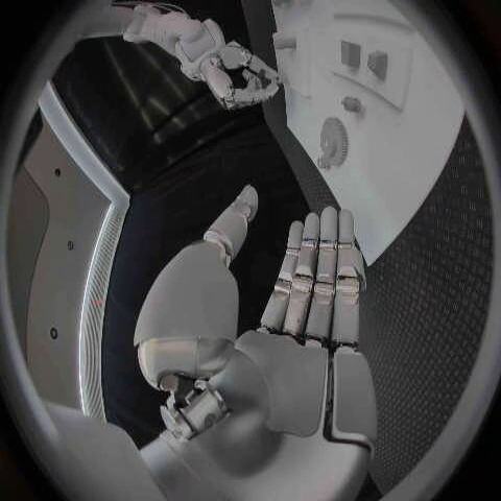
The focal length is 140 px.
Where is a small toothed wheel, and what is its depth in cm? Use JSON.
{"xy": [333, 136], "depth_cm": 16.1}
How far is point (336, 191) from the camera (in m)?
0.225
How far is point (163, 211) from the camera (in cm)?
109.9
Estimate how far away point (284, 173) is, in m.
0.938
